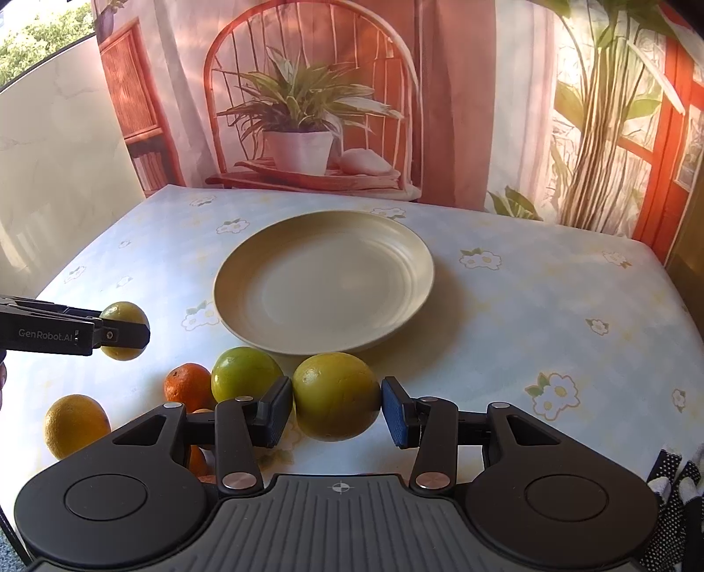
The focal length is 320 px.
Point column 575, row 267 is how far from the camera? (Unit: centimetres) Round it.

29

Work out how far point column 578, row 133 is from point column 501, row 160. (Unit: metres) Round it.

0.14

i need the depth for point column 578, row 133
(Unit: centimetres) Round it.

34

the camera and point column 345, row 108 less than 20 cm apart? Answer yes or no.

no

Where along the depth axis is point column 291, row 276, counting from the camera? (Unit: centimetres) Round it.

32

